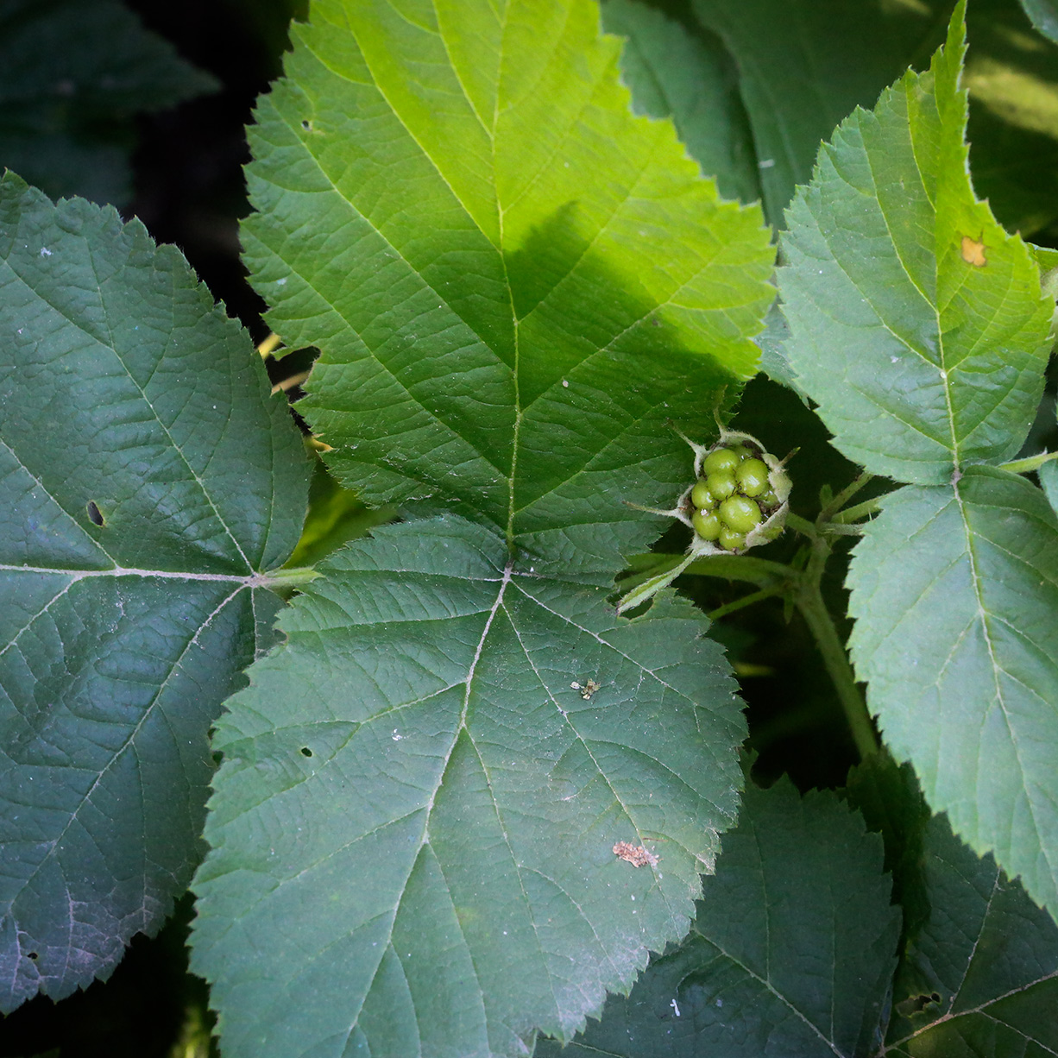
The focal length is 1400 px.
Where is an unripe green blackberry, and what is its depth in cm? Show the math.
Position in the image: (724, 505)
Endpoints: (622, 611), (794, 452)
Apparent span = sqrt((794 - 622)**2 + (611 - 452)**2) = 234 px
Physical span ~ 2.5 cm
Depth = focal length * physical span / apparent span = 1400 * 2.5 / 234 = 15.0 cm
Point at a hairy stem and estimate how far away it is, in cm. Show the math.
Position in the image: (833, 651)
Endpoints: (815, 542), (866, 758)
Apparent span = sqrt((866 - 815)**2 + (758 - 542)**2) = 222 px
Physical span ~ 2.9 cm
Depth = focal length * physical span / apparent span = 1400 * 2.9 / 222 = 18.3 cm
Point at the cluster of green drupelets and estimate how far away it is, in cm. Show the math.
Position in the image: (733, 496)
Endpoints: (721, 547), (743, 444)
Apparent span = sqrt((743 - 721)**2 + (547 - 444)**2) = 105 px
Physical span ~ 1.1 cm
Depth = focal length * physical span / apparent span = 1400 * 1.1 / 105 = 14.7 cm
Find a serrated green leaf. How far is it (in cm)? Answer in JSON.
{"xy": [997, 677], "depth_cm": 14.3}
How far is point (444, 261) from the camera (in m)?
0.148
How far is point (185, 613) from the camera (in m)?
0.168
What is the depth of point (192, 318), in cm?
16.5
